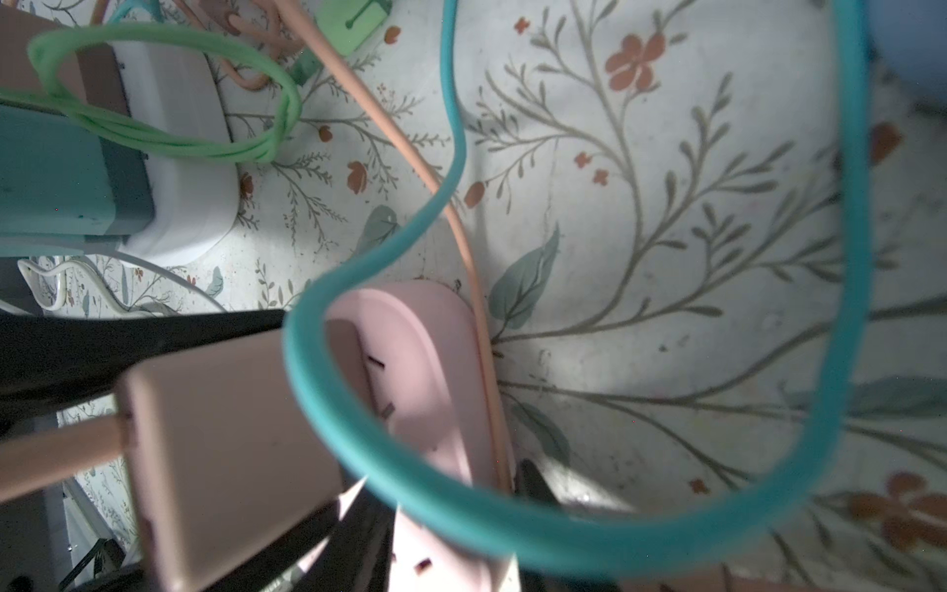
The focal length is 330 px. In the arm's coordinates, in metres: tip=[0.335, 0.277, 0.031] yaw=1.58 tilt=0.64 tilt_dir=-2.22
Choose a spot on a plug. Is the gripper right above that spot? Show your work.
Plug: at (231, 450)
Spot straight below the gripper: (487, 438)
Error right in the picture ≈ -0.023 m
Error up in the picture ≈ 0.023 m, after correcting for the viewing angle (in raw pixels, the point is below the landing spot)
Picture right, in the arm's axes = (cos(yaw), sin(yaw)) = (cos(1.58), sin(1.58)) = (-0.009, 1.000)
Picture up, in the arm's axes = (-sin(yaw), cos(yaw)) = (-1.000, -0.009)
Move = error right × picture right + error up × picture up = -0.023 × (-0.009, 1.000) + 0.023 × (-1.000, -0.009) = (-0.023, -0.023) m
Target = tip + move = (0.335, 0.277) + (-0.023, -0.023) = (0.312, 0.254) m
Distance to move = √((-0.023)² + (-0.023)²) = 0.033 m
Lined up (within 0.02 m)? 0.033 ≥ 0.02, so no
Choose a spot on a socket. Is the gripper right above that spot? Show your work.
Socket: at (425, 353)
Spot straight below the gripper: (487, 438)
Error right in the picture ≈ -0.006 m
Error up in the picture ≈ 0.034 m
Picture right, in the arm's axes = (cos(yaw), sin(yaw)) = (cos(1.58), sin(1.58)) = (-0.009, 1.000)
Picture up, in the arm's axes = (-sin(yaw), cos(yaw)) = (-1.000, -0.009)
Move = error right × picture right + error up × picture up = -0.006 × (-0.009, 1.000) + 0.034 × (-1.000, -0.009) = (-0.034, -0.006) m
Target = tip + move = (0.335, 0.277) + (-0.034, -0.006) = (0.301, 0.271) m
Distance to move = √((-0.034)² + (-0.006)²) = 0.035 m
Lined up (within 0.02 m)? 0.035 ≥ 0.02, so no
